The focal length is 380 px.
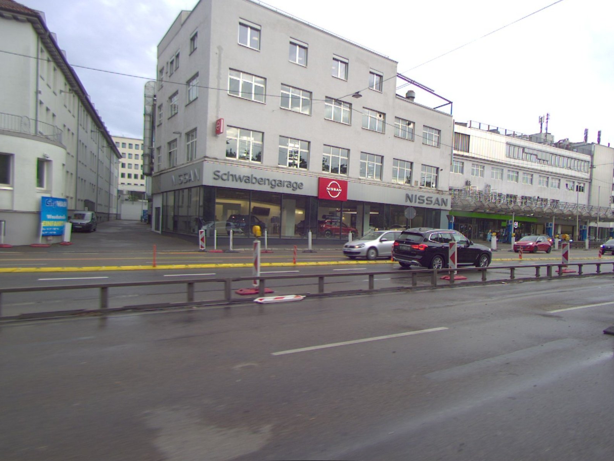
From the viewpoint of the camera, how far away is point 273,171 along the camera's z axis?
28524 millimetres

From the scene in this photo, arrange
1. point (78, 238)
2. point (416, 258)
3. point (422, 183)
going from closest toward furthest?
point (416, 258)
point (78, 238)
point (422, 183)

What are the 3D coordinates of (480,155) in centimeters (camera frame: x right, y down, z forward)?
(2766, -1152, 5967)

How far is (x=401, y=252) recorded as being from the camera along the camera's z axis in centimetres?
1405

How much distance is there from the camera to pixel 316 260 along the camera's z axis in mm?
16637

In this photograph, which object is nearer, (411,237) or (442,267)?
(442,267)

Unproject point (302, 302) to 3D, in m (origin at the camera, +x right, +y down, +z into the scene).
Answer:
(-0.08, 1.49, 8.15)

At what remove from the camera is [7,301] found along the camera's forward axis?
7.77 metres

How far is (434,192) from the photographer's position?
39948 millimetres

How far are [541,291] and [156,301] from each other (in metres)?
9.79

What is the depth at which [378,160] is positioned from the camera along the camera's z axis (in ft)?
131

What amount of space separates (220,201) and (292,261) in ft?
67.8

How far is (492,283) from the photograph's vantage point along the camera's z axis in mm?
11504

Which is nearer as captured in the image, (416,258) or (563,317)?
(563,317)

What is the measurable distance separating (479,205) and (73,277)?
161ft

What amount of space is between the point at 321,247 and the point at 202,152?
10652 mm

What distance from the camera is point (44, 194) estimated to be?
72.3ft

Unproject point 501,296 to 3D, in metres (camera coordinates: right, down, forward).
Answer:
(4.76, 1.55, 9.13)

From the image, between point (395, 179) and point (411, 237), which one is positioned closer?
point (411, 237)

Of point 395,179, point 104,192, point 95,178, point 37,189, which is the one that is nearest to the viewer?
point 37,189

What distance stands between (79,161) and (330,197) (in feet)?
94.9

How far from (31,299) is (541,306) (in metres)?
10.8

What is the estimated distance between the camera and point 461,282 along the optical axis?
446 inches
